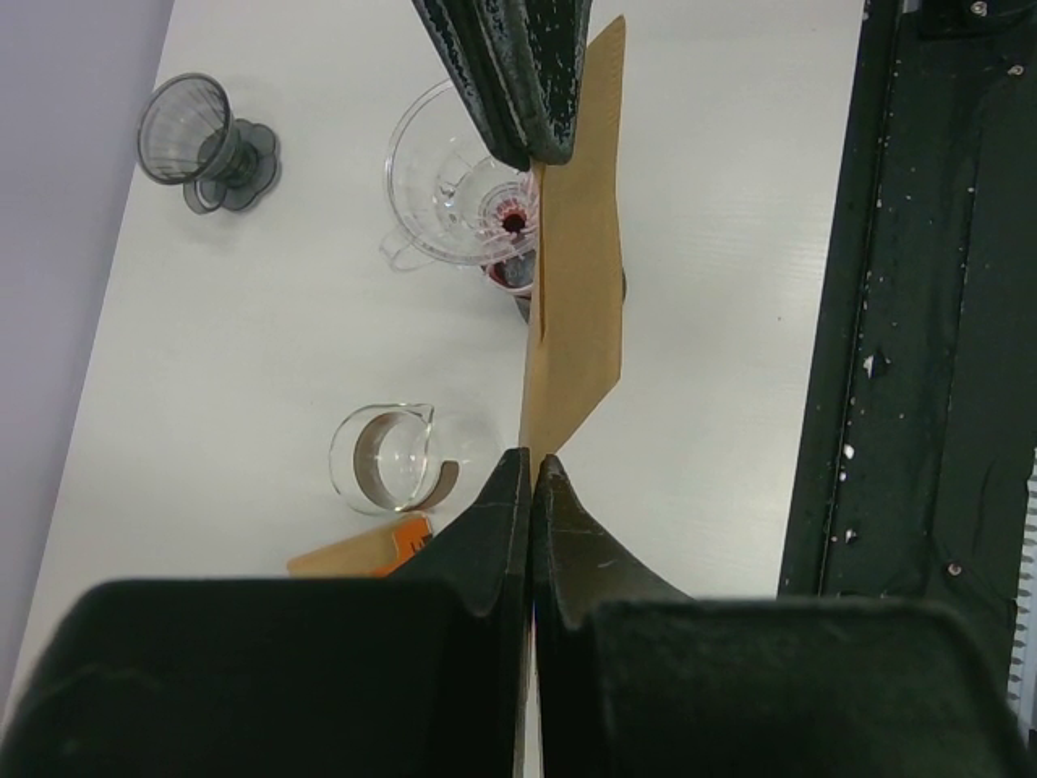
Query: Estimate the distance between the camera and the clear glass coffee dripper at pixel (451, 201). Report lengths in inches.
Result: I'd estimate 14.7 inches.
